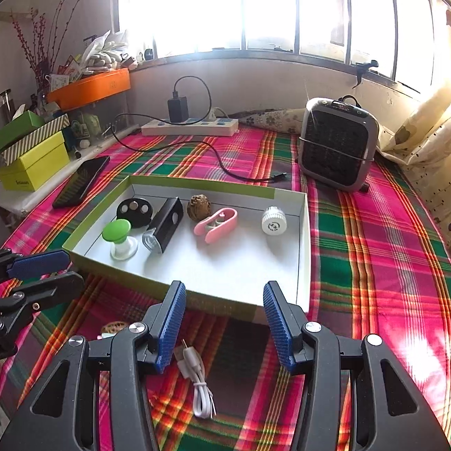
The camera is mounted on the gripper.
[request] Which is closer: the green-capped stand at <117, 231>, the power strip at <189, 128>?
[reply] the green-capped stand
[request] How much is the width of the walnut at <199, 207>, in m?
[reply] about 0.029 metres
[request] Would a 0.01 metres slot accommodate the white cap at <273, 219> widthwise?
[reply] no
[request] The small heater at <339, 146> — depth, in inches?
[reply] about 10.0 inches
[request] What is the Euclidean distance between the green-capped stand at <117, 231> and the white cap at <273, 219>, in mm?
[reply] about 162 millimetres
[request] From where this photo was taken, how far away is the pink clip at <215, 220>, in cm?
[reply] about 23.3 centimetres
